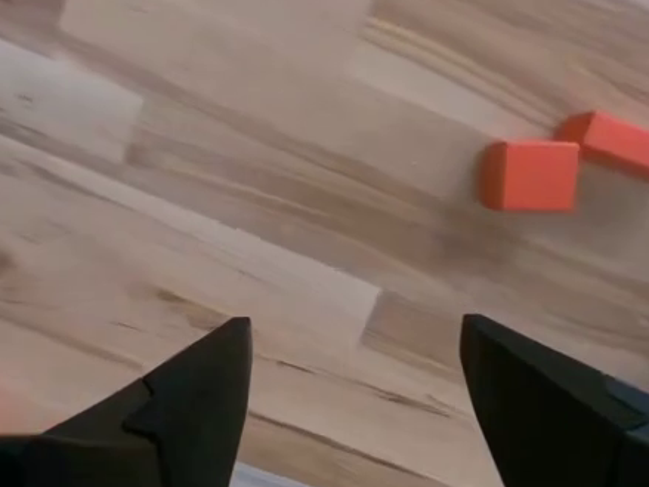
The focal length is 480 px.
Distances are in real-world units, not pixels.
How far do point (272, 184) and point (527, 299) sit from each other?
141mm

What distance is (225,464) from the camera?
3.32 inches

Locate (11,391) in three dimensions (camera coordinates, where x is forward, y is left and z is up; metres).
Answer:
(0.262, 0.176, -0.083)

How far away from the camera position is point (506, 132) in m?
0.231

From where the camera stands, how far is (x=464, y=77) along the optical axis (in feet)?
0.748

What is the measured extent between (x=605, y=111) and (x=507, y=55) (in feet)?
0.176

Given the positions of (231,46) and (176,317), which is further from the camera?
(176,317)

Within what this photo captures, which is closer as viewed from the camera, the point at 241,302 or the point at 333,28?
the point at 333,28

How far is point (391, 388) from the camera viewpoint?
0.831 feet

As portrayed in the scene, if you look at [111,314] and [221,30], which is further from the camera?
[111,314]

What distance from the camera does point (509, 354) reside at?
84mm

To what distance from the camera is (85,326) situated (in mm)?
254

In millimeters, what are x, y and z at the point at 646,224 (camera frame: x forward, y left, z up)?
(235, -158, 9)

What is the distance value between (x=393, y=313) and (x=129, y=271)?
5.49 inches

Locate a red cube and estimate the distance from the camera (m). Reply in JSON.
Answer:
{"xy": [529, 175], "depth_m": 0.204}

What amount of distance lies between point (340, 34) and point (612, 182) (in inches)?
5.86

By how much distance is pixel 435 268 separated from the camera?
0.243m

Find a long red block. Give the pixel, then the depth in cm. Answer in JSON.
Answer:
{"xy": [646, 150], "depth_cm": 20.2}

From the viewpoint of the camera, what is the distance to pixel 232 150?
0.779 ft
